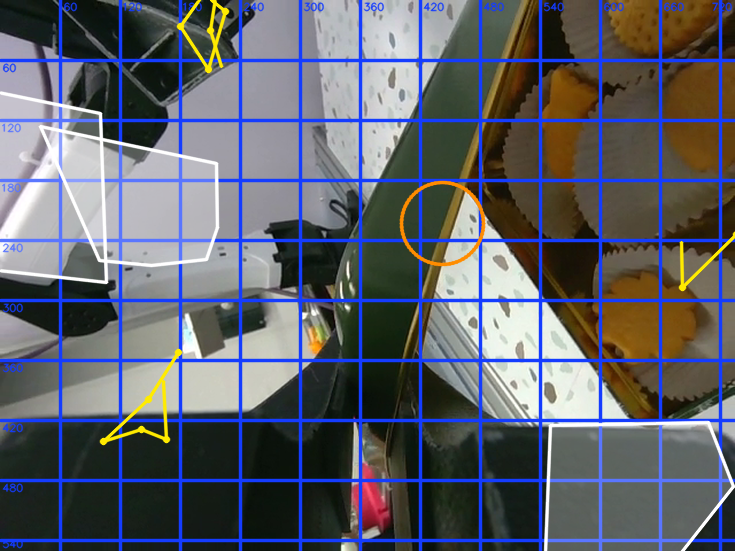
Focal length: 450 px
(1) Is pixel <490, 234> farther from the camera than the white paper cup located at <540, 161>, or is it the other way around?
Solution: Pixel <490, 234>.
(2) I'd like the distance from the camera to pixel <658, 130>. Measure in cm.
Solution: Approximately 18.7 cm.
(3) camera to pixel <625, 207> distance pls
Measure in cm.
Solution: Approximately 20.4 cm.
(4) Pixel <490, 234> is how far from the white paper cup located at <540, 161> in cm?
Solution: Approximately 12.0 cm.
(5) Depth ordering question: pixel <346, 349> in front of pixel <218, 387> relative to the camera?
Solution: Yes.
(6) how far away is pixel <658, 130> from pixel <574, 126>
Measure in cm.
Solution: Approximately 4.1 cm.
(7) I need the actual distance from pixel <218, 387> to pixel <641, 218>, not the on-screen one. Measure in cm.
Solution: Approximately 284.3 cm.
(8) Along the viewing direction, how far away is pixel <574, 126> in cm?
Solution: Approximately 22.0 cm.
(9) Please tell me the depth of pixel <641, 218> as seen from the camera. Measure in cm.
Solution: Approximately 19.7 cm.
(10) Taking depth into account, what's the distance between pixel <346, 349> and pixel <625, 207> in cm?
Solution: Approximately 16.5 cm.
